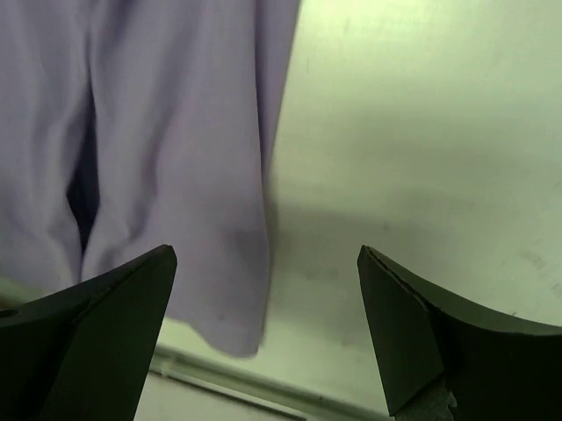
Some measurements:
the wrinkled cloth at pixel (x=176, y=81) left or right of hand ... left
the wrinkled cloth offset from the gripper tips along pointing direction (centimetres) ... 9.3
